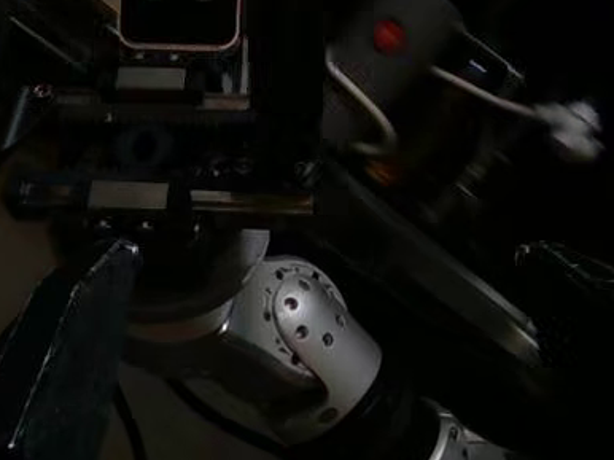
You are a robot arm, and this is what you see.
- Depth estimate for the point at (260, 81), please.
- Around 166 mm.
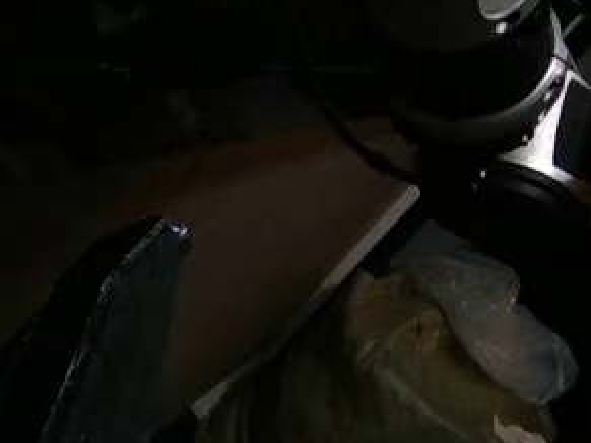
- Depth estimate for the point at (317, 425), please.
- Around 921 mm.
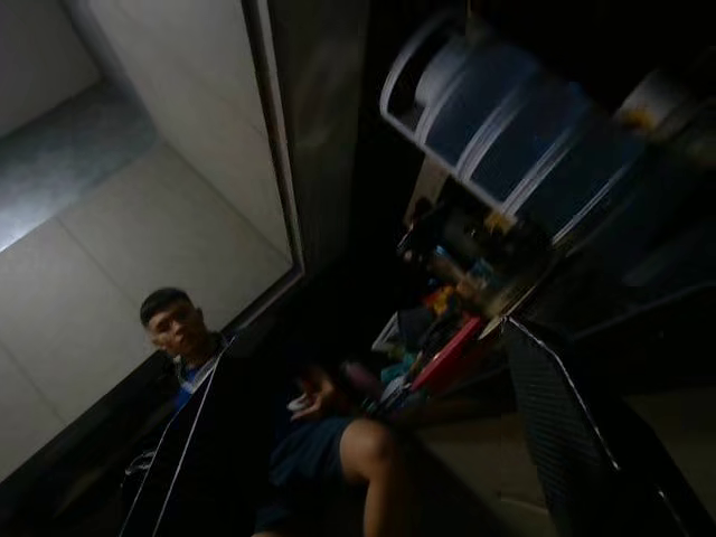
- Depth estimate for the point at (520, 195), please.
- Around 721 mm.
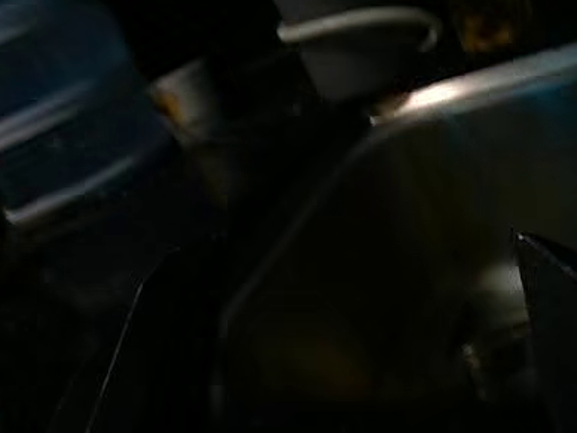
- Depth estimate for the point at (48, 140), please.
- Around 659 mm.
